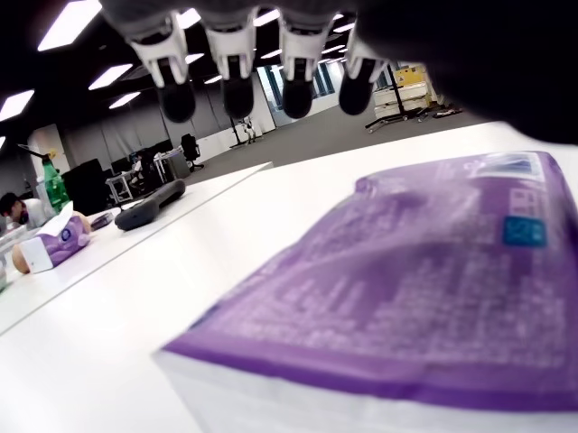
range to the pack at (405, 299): 0.065 metres
the point at (529, 175)–the point at (347, 336) distance: 0.079 metres
the point at (358, 225) depth: 0.108 metres
